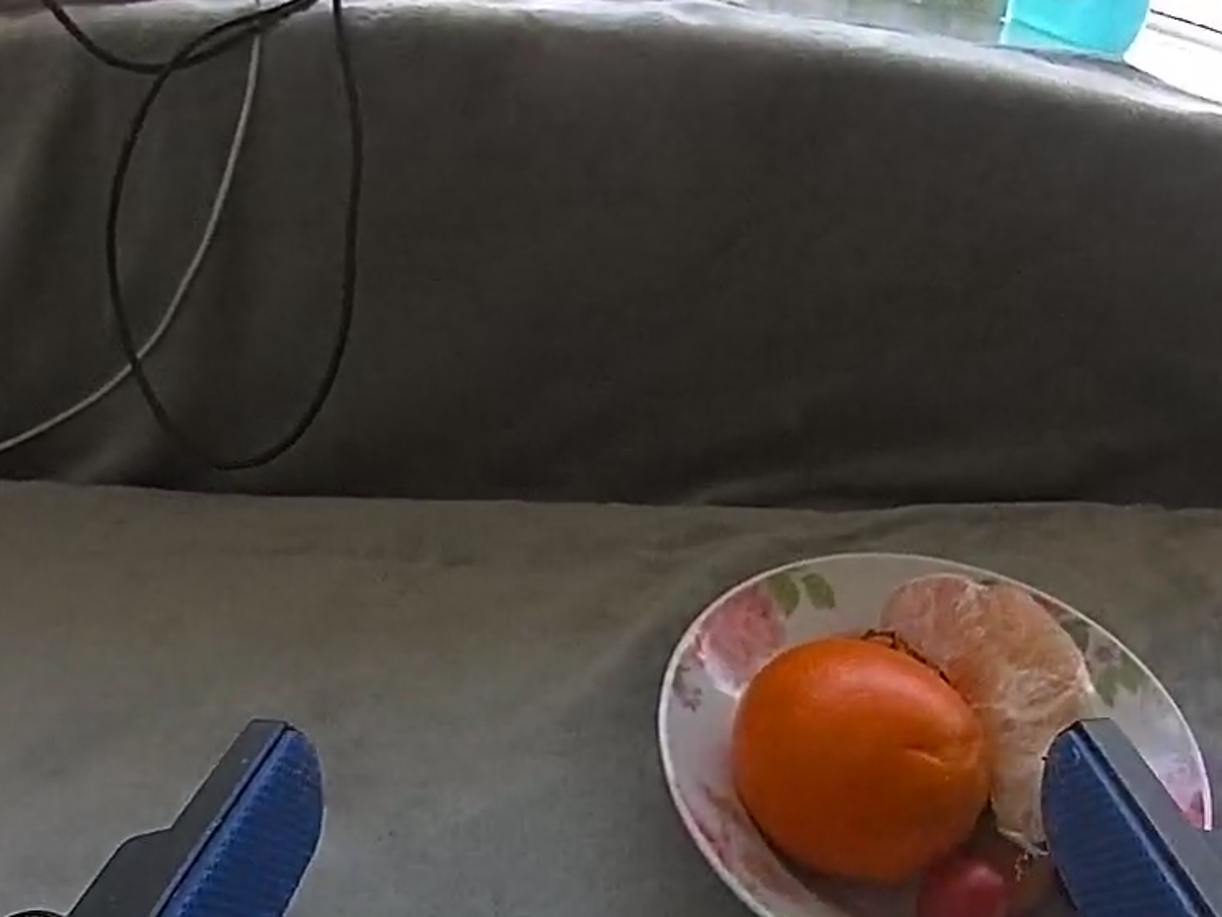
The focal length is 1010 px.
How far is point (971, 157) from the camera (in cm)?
38.4
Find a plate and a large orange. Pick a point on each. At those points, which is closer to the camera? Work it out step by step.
Plate: at (824, 595), depth ~ 34.8 cm
Large orange: at (860, 765), depth ~ 24.0 cm
Compare the depths: 24.0 < 34.8
Closer: large orange
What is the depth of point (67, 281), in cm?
34.0
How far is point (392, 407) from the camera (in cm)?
39.9
